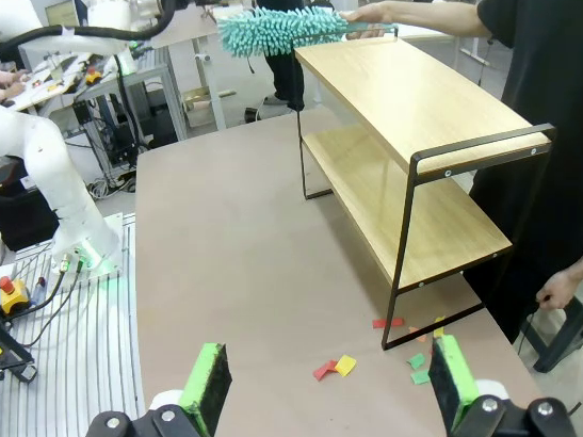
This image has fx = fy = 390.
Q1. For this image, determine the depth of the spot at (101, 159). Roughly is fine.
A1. 2.3 meters

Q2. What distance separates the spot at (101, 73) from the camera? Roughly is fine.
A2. 2.0 meters

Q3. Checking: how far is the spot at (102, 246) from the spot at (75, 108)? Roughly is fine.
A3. 1.6 meters

